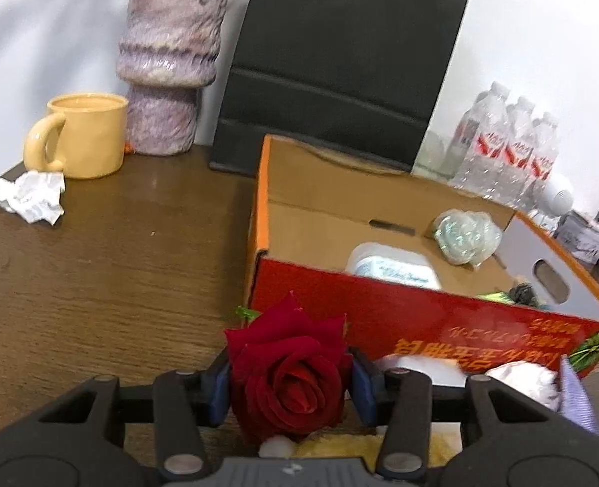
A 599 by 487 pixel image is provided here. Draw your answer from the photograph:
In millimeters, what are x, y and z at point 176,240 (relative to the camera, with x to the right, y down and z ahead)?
(-101, -3, 296)

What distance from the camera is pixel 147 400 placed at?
90 mm

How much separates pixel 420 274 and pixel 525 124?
1.522 ft

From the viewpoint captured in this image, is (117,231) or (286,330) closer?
(286,330)

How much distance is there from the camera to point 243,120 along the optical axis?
1.414 ft

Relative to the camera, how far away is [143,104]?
41.3 centimetres

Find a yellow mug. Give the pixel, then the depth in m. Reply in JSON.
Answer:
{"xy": [82, 134], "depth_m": 0.322}

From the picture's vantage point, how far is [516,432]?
0.198ft

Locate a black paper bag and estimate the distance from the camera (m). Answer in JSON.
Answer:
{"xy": [341, 64], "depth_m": 0.407}

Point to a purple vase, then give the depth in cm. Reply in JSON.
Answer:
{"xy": [169, 59], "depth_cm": 37.7}

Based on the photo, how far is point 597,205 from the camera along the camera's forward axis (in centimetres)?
65.3

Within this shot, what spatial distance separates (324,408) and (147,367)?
0.113 metres

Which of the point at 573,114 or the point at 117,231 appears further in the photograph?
the point at 573,114

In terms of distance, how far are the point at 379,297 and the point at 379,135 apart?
12.40 inches

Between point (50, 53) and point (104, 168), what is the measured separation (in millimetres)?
312

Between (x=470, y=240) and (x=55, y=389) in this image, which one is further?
(x=470, y=240)

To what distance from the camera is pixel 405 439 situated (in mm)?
66

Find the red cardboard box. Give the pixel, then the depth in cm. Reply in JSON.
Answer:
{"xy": [446, 323], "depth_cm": 20.1}

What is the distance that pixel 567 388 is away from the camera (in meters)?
0.182

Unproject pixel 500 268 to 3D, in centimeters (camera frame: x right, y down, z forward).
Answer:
(25.3, 2.9, 42.2)

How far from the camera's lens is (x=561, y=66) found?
50.3 cm
